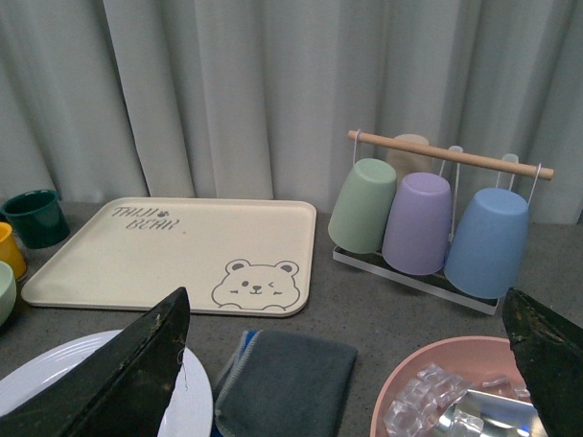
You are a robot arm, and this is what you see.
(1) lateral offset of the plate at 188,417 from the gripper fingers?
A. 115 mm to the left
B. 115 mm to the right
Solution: A
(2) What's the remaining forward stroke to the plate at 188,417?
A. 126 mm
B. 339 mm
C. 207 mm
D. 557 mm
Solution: A
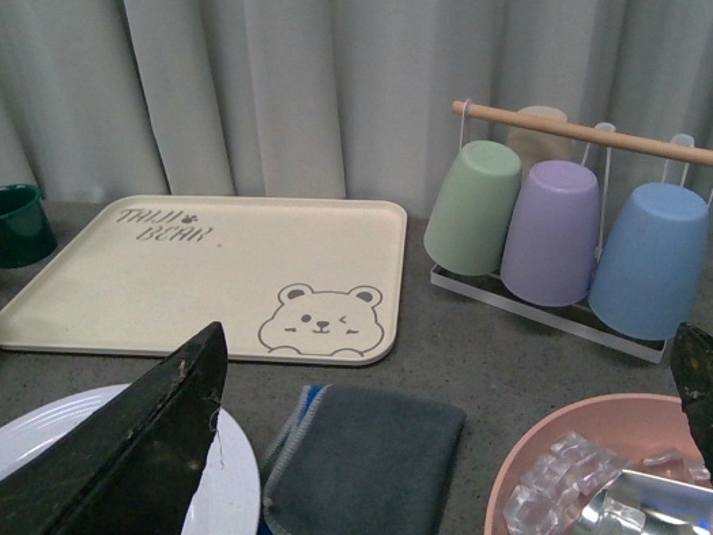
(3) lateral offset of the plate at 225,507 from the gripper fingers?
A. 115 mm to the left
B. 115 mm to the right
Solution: A
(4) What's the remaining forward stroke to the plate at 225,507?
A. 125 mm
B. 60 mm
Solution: A
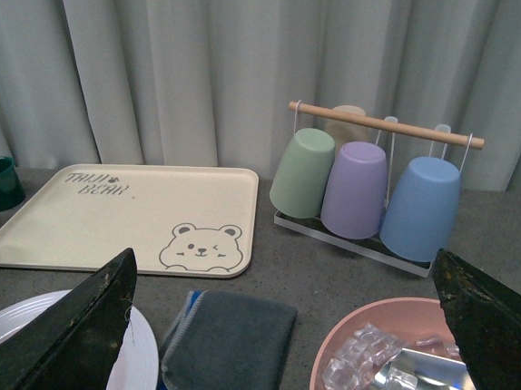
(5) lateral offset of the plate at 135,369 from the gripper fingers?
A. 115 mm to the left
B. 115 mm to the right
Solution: A
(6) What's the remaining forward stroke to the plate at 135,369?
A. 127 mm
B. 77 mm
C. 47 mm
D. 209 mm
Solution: A
